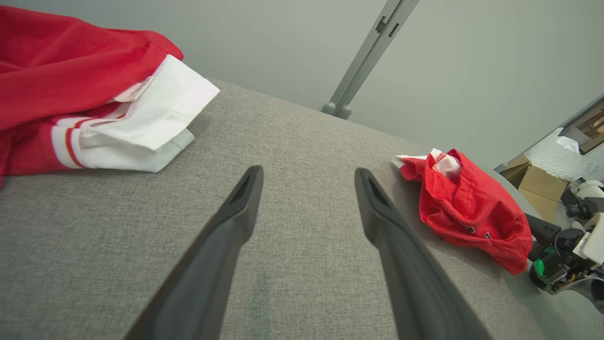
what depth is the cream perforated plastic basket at No cream perforated plastic basket in view, so I can't say.
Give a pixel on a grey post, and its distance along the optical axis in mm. (358, 62), 547 mm
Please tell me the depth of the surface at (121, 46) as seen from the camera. Roughly 185 mm from the viewpoint.
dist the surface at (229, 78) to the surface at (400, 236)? Approximately 544 mm.
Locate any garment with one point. (471, 207)
